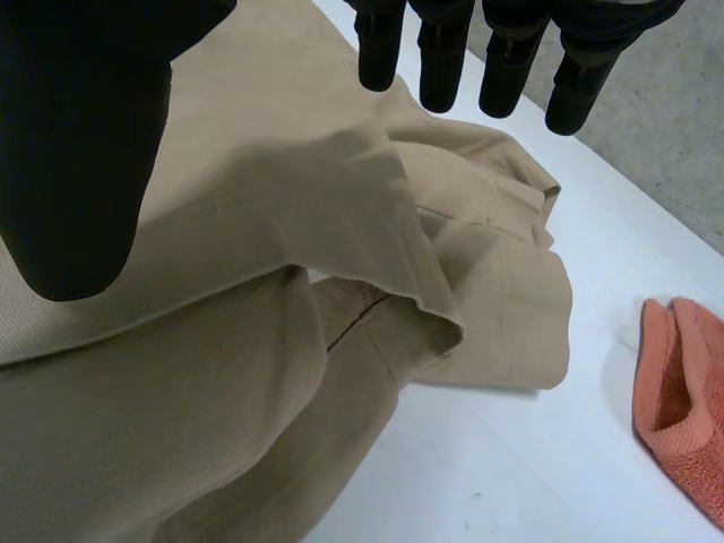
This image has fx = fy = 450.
State how much farther from the camera the spot at column 703, row 335 is than the spot at column 579, row 518. I need it in millimetres. Roughly is fine. -> 121 millimetres behind.
Between the spot at column 636, row 268 and the spot at column 628, row 52, how far is it in millimetres? Roughly is fine. -> It comes to 326 millimetres.
How far into the scene is the spot at column 628, row 52, counting from the camera in millimetres? Roughly is fine. -> About 559 millimetres from the camera.
Is the spot at column 614, row 242 less than 210 millimetres from the camera? -> No
whats closer to the camera the spot at column 704, row 414 or the spot at column 636, row 268 -> The spot at column 704, row 414 sits closer.
